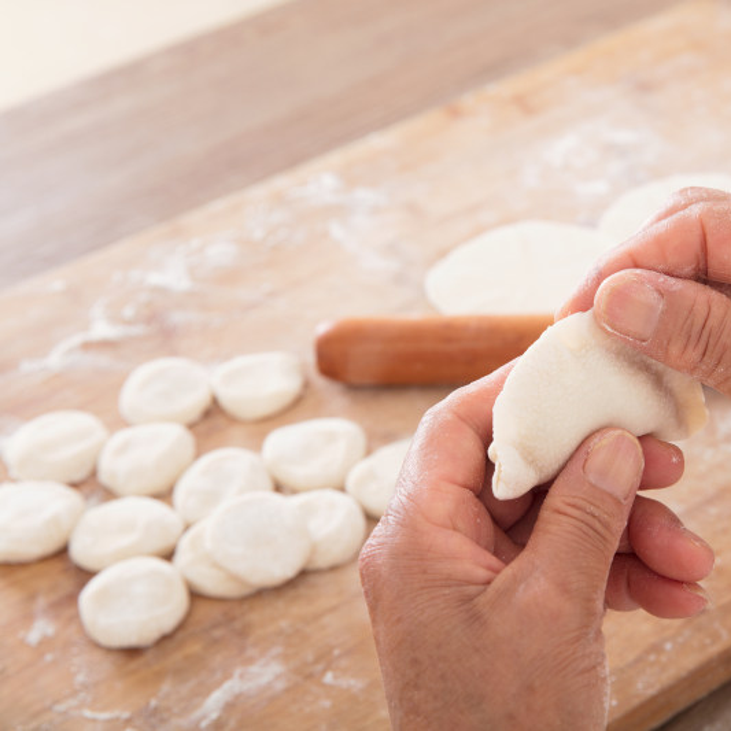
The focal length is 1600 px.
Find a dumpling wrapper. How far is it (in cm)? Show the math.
Pixel: (582, 401)
Edge pixels: (494, 431), (675, 370)
Apparent size = √((675 − 494)² + (431 − 370)²) = 191 px
Physical size ≈ 5.8 cm
Depth = focal length × physical size ÷ apparent size = 1600 × 5.8 ÷ 191 = 48.6 cm
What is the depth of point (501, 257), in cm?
71.1
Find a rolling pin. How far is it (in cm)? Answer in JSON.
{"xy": [513, 335], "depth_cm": 63.7}
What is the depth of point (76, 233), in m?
0.795
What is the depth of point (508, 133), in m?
0.787
